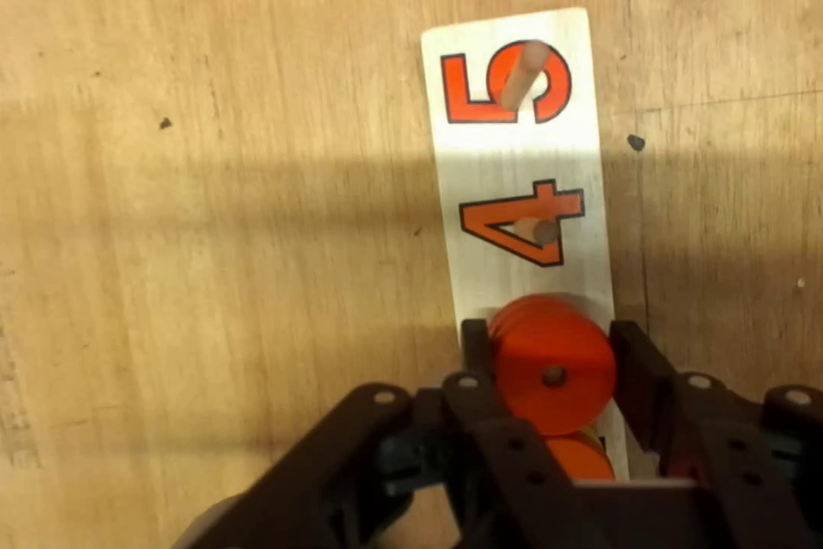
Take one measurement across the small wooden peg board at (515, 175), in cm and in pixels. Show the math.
Real size ≈ 5.6 cm
Opposite edges: (439, 183), (600, 167)
Apparent size = √((600 − 439)² + (183 − 167)²) = 162 px
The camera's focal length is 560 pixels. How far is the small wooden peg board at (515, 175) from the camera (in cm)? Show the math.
Distance = focal length × real size / apparent size = 560 × 5.6 / 162 = 19.4 cm
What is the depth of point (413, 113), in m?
0.19
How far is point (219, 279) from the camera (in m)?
0.20
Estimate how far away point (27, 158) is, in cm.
19.8
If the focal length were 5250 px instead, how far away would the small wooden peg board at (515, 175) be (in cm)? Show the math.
Distance = focal length × real size / apparent size = 5250 × 5.6 / 162 = 181.5 cm
